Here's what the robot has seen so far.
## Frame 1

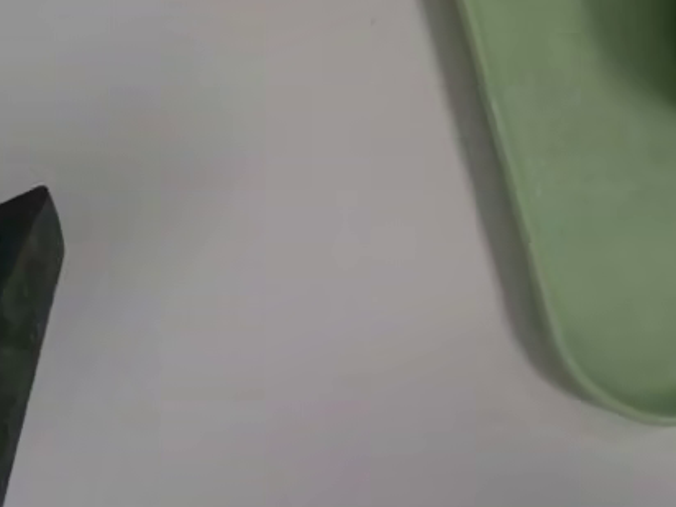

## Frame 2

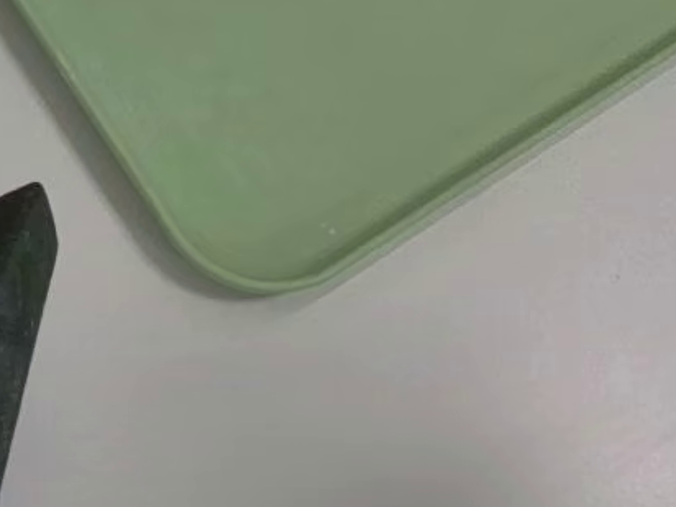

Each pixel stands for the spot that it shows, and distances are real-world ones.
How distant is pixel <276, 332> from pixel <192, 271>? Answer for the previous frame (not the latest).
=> 1.1in
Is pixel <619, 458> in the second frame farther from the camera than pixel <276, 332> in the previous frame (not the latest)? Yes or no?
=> yes
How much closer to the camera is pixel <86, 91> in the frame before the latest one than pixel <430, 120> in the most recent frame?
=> 2.4in
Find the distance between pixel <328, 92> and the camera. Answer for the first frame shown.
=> 11.0in
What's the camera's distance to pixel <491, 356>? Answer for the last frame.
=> 12.8in
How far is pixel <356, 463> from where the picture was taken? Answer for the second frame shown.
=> 12.1in
